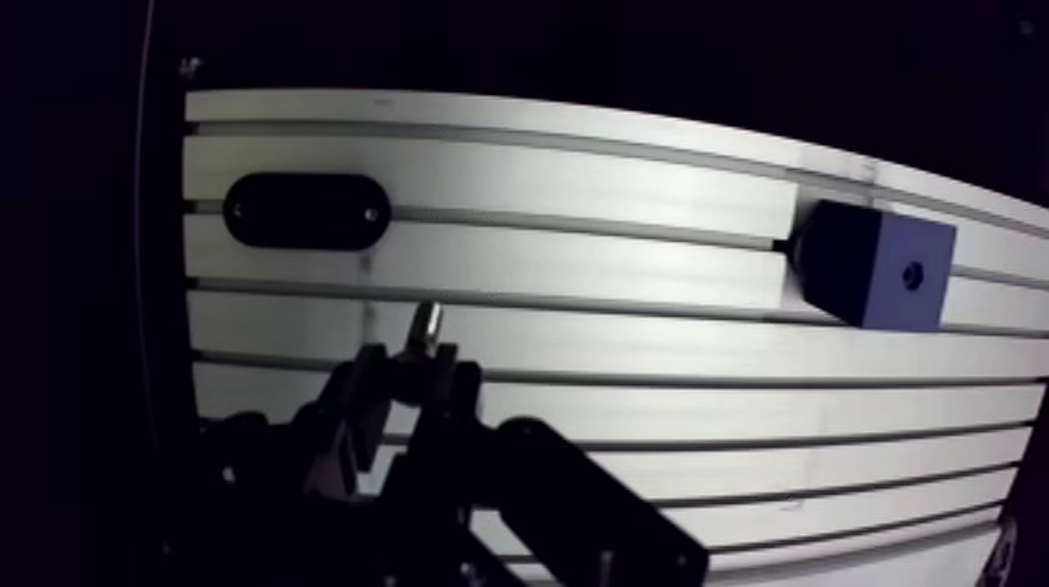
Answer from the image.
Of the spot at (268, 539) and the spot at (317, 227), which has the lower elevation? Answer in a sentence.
It's the spot at (317, 227).
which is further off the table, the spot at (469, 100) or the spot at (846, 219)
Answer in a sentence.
It's the spot at (846, 219).
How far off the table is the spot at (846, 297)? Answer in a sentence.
It's 52 mm up.
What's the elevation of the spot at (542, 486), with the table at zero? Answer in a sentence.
Its height is 257 mm.
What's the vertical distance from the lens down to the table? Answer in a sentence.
The camera is at 359 mm.
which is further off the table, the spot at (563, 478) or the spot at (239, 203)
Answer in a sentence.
It's the spot at (563, 478).
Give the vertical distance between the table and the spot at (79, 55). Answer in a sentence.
It's 0 mm up.
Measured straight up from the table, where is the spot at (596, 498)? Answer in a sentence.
Its height is 266 mm.
